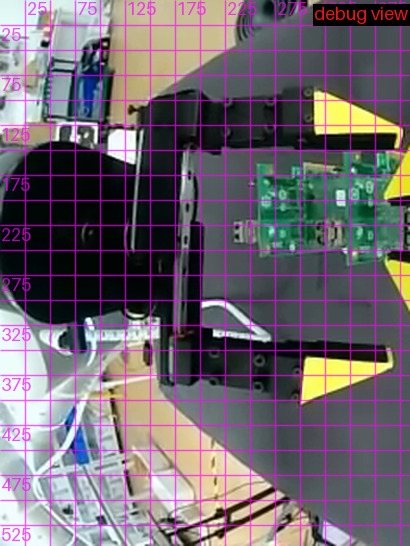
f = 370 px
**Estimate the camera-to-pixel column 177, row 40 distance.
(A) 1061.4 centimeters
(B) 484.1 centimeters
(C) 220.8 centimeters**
(C)

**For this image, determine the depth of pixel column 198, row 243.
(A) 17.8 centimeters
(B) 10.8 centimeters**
(A)

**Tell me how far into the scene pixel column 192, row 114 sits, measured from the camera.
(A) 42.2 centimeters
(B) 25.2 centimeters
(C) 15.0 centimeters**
(C)

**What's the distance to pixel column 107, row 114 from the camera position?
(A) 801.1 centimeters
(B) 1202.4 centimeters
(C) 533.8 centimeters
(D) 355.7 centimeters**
(D)

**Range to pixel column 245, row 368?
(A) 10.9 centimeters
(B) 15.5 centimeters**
(B)

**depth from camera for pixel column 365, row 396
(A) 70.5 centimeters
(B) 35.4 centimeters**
(B)

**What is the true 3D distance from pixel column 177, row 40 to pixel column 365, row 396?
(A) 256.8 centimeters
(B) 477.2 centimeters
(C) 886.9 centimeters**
(A)

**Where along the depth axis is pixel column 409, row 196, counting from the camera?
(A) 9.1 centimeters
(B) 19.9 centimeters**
(A)

